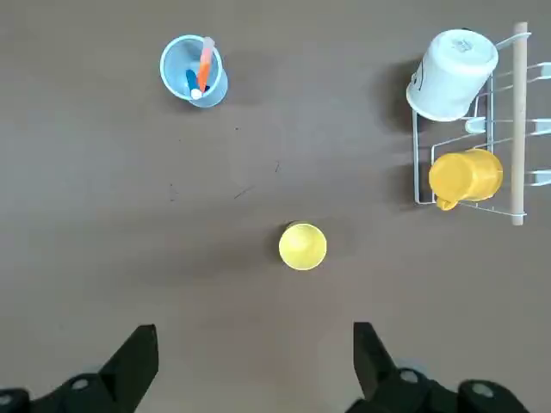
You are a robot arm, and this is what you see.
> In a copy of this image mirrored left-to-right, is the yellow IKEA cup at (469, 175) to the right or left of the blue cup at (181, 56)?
left
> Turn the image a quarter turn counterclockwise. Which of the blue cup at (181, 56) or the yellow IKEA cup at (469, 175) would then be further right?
the yellow IKEA cup
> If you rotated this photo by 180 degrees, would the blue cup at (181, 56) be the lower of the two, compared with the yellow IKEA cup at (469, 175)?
yes
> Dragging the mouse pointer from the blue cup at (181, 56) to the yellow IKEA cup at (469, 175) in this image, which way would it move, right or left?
right
